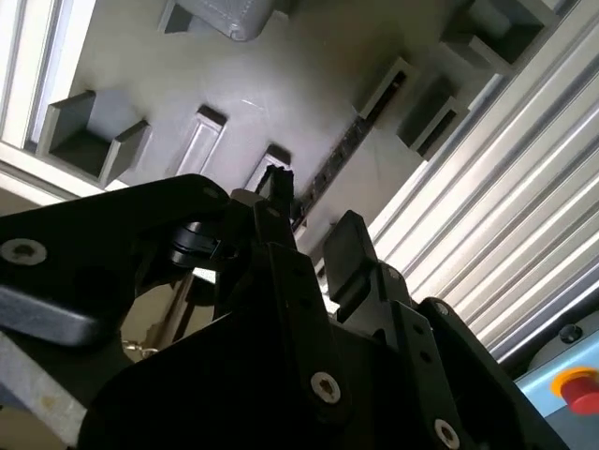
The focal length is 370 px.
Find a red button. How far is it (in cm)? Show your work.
Position in the image: (579, 386)
Opposite edges: (579, 377), (579, 413)
Span in pixels = 413 - 377 = 36 px
True span ≈ 2.7 cm
Distance = focal length * true span / span in pixels = 370 * 2.7 / 36 = 27.8 cm
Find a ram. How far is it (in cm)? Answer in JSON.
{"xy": [342, 155], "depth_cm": 22.9}
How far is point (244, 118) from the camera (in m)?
0.225
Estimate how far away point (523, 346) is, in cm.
33.2
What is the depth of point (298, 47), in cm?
20.6
